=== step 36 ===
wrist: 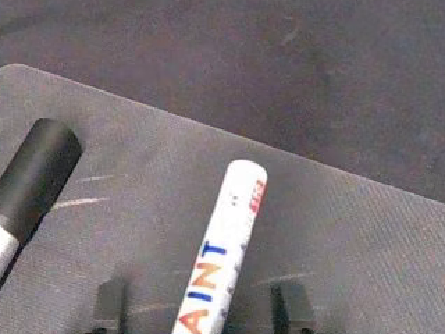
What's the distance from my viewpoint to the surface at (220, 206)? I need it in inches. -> 7.7 in
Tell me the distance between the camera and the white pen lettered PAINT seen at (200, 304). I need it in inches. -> 6.9 in
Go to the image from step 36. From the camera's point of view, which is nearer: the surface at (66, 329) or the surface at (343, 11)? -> The surface at (66, 329)
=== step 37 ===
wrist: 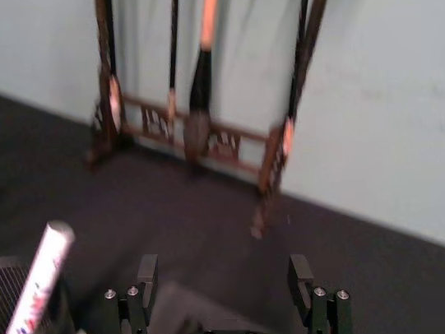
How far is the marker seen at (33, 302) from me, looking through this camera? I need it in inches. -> 7.6 in
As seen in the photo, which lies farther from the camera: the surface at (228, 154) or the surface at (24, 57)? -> The surface at (24, 57)
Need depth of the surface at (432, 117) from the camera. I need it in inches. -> 13.6 in
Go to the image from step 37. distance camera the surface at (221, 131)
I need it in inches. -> 15.5 in
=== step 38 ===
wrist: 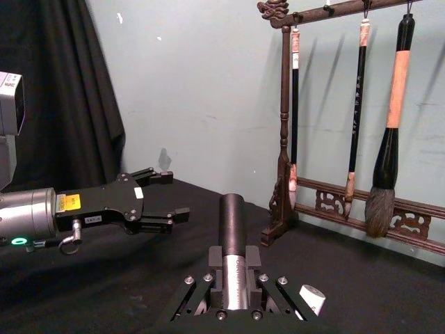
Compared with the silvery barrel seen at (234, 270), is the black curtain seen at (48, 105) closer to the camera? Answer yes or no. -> No
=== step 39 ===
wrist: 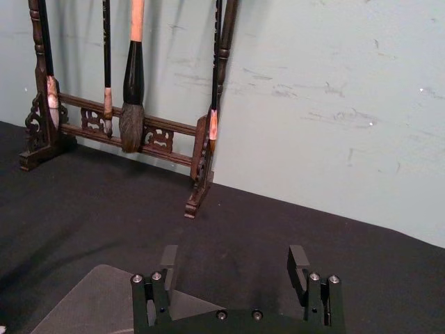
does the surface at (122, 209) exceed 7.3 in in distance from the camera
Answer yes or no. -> Yes
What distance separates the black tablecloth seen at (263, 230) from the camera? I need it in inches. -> 14.1 in
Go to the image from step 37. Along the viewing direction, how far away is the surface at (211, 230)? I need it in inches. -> 15.3 in
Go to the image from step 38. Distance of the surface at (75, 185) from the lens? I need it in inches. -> 35.1 in
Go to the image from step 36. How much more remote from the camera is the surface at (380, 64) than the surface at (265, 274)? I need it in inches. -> 2.2 in
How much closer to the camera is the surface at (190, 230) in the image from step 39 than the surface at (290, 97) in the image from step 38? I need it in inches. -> 3.6 in
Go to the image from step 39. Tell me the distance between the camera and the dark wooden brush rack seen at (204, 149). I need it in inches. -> 13.7 in
